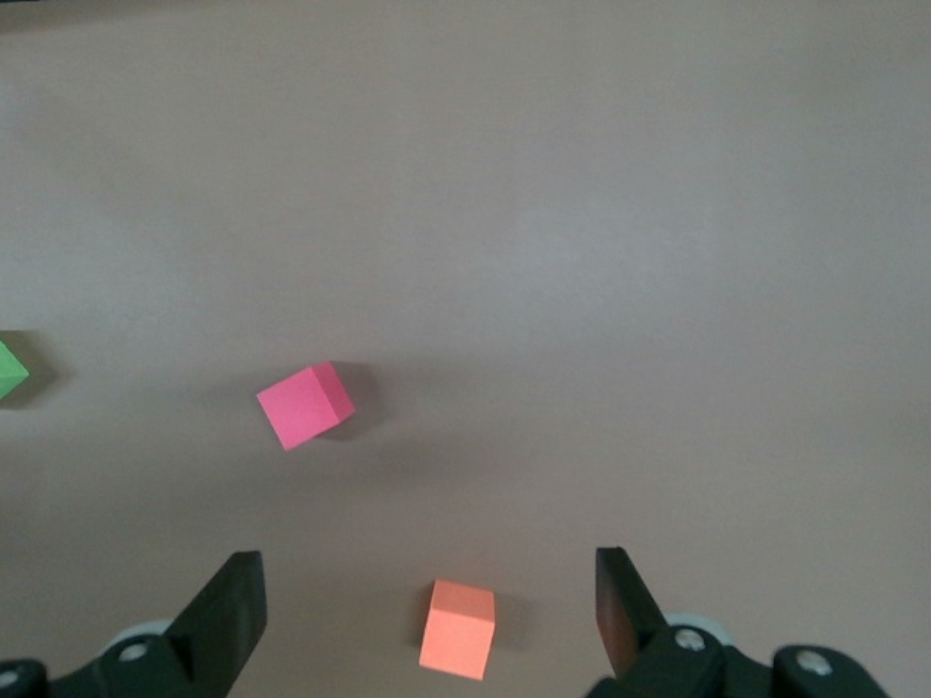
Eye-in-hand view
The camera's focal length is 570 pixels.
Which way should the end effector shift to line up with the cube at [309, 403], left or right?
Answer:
Left.
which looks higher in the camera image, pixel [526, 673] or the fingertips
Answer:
The fingertips.
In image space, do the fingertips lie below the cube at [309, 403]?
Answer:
Yes.
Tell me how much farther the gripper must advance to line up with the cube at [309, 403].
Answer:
0.347 m.
